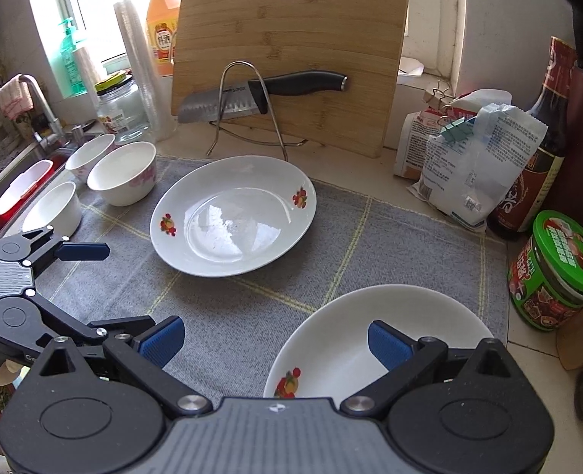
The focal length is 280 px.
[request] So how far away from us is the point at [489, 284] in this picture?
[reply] 23 cm
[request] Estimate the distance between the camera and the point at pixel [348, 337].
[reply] 21 cm
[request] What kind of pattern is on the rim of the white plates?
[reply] small red flowers
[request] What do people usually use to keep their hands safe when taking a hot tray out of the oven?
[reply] oven mitts
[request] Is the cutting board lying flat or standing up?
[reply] standing up
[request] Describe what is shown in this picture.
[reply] A black robotic gripper reaches over a kitchen counter with white plates and bowls on a grey mat, near a cleaver, a wooden board, a bottle and a green tin.
